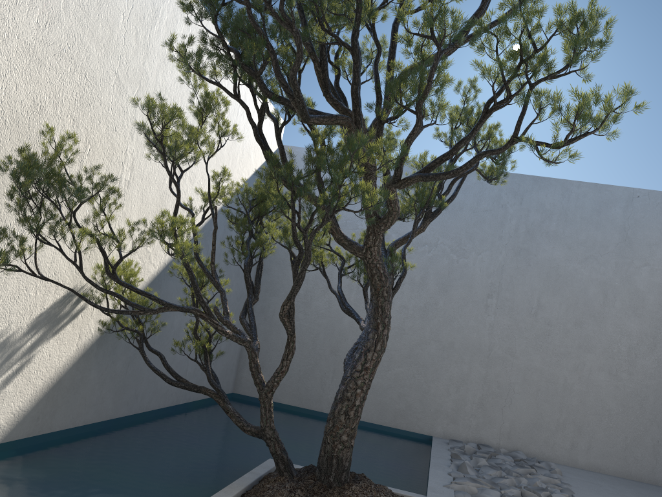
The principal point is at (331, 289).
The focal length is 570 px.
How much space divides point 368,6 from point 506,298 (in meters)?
3.76

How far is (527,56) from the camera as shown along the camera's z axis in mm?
2073

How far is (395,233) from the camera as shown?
5.97m

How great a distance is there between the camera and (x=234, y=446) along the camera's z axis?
395 cm

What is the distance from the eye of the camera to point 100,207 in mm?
2639

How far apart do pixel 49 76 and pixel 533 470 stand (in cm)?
439

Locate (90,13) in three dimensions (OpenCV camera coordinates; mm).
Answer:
(-1270, -1454, 3015)

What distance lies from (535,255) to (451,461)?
90.3 inches

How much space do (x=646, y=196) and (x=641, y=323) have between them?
1.23m

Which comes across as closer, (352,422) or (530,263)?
(352,422)

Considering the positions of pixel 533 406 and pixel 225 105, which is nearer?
pixel 225 105

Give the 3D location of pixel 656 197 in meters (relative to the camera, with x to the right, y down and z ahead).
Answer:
(3.14, -0.89, 5.52)

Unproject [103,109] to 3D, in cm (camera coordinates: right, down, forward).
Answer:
(-129, -103, 325)

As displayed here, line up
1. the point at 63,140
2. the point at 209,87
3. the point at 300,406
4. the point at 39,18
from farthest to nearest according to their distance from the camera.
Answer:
the point at 300,406 → the point at 209,87 → the point at 39,18 → the point at 63,140

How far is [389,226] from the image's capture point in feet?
9.53

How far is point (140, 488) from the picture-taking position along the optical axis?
2.76m

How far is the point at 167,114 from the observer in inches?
103

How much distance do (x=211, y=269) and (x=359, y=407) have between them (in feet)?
3.66

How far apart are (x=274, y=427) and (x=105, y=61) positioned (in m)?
2.23

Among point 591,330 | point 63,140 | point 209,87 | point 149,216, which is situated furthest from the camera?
point 591,330

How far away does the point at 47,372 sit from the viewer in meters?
3.16

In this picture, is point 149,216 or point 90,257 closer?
point 90,257

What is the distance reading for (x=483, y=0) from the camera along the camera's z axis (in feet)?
8.25
